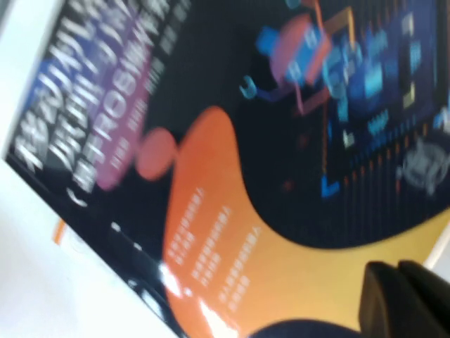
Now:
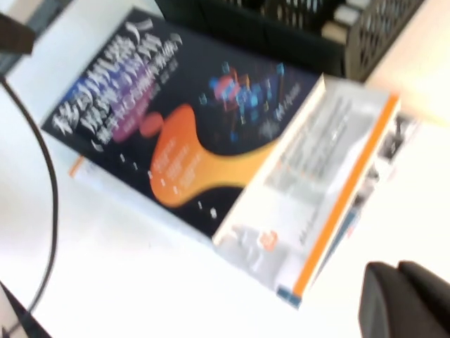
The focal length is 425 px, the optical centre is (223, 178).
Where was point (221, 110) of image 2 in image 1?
[291, 113]
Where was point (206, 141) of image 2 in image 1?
[264, 196]
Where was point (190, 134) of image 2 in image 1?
[230, 176]
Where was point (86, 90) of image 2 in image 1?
[53, 84]
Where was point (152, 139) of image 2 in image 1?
[159, 186]
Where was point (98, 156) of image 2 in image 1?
[81, 216]
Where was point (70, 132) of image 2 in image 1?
[40, 168]
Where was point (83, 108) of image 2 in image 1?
[52, 120]
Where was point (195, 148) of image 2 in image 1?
[242, 215]
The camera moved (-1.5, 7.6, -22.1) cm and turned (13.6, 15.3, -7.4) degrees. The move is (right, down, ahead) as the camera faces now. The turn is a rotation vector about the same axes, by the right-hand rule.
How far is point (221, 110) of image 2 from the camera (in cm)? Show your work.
Match in image 1: (291, 113)
Lens distortion: small
Without the rotation = (291, 113) rotated by (-13.6, -15.3, 7.4) degrees = (178, 217)
Disparity in y = 217 − 110 = 107 px
Pixels from centre = 217 − 178 = 39 px
Depth = (focal length × move down − pixels from centre × move ahead) / disparity = (425 × 7.6 − 39 × (-22.1)) / 107 = (3230 − (-861.9)) / 107 = 4091.9 / 107 = 38.2 cm
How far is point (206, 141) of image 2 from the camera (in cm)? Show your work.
Match in image 1: (264, 196)
Lens distortion: small
Without the rotation = (264, 196) rotated by (-13.6, -15.3, 7.4) degrees = (139, 299)
Disparity in y = 299 − 141 = 158 px
Pixels from centre = 299 − 178 = 121 px
Depth = (focal length × move down − pixels from centre × move ahead) / disparity = (425 × 7.6 − 121 × (-22.1)) / 158 = (3230 − (-2674.1)) / 158 = 5904.1 / 158 = 37.4 cm
